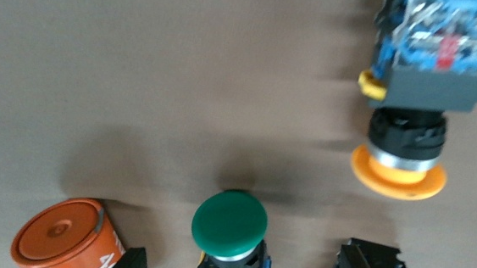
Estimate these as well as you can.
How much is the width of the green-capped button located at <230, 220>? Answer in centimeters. 3.7
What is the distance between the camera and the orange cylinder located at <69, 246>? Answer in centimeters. 16.7
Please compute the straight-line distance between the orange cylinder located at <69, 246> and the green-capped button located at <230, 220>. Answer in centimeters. 8.5
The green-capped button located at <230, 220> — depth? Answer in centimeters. 16.4
